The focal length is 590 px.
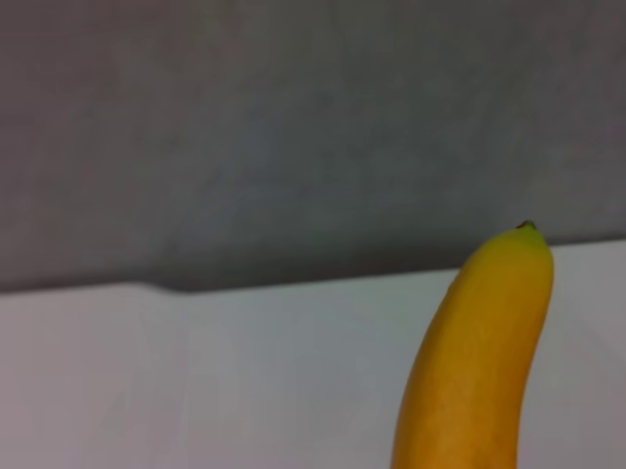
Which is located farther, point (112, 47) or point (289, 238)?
point (289, 238)

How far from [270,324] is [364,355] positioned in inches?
3.49

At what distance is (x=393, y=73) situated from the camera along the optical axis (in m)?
0.53

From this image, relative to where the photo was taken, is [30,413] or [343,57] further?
[343,57]

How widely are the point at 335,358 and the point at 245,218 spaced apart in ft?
0.52

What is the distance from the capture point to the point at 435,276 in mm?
619

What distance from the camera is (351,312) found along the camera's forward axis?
56.5 cm

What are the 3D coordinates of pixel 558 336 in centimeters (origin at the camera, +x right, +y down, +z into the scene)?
(23.5, 9.3, 56.2)

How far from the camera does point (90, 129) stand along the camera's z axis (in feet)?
1.61

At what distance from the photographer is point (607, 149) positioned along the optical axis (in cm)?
63.3

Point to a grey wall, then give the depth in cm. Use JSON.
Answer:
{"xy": [292, 127], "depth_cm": 53.5}

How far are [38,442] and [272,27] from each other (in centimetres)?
35.9

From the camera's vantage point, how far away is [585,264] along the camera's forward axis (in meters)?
0.67

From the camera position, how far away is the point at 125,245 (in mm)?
558

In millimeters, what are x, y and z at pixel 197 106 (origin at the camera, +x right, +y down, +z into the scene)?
(-92, -111, 503)

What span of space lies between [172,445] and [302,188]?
259 millimetres

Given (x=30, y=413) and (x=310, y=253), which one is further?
(x=310, y=253)

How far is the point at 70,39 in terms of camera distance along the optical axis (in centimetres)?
45.2
